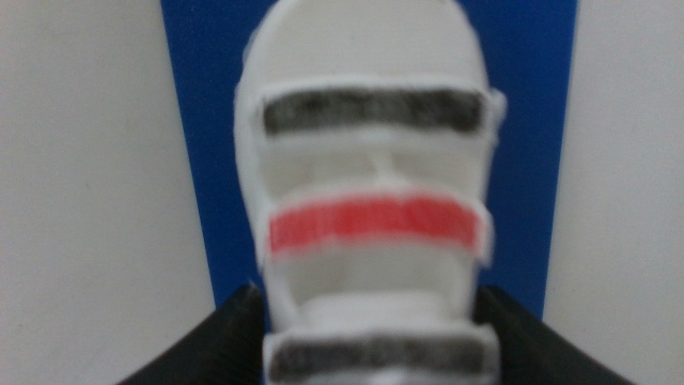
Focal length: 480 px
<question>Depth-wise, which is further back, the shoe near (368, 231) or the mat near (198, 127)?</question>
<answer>the mat</answer>
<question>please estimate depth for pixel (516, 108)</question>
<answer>about 12.9cm</answer>
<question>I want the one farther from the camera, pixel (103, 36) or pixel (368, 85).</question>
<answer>pixel (103, 36)</answer>
